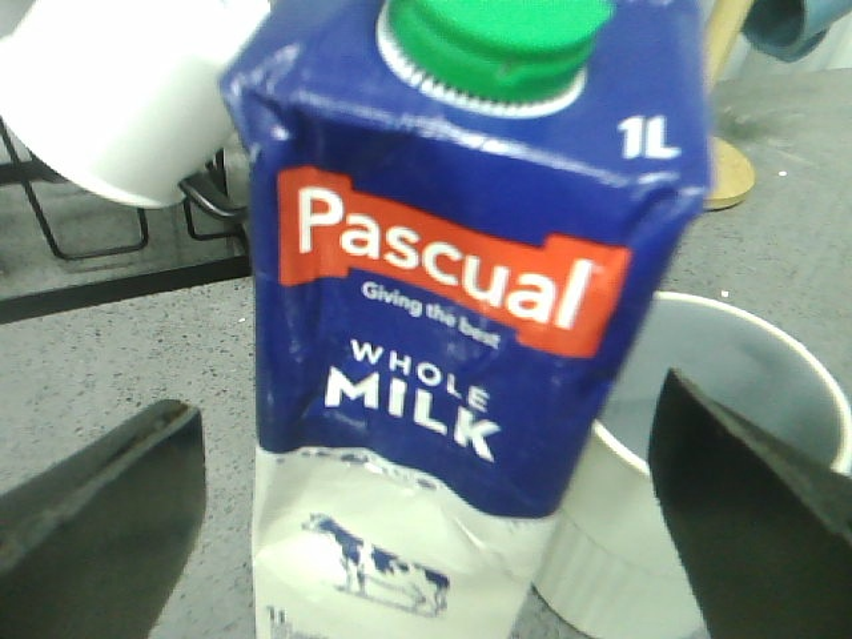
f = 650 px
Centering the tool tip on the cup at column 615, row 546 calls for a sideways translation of 6 cm to the right.
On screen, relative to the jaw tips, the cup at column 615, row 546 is lower.
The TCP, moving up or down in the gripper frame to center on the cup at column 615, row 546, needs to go 6 cm down.
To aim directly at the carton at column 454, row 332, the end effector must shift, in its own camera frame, up.
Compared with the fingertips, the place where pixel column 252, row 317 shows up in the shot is higher.
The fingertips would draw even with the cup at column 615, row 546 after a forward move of 6 cm.
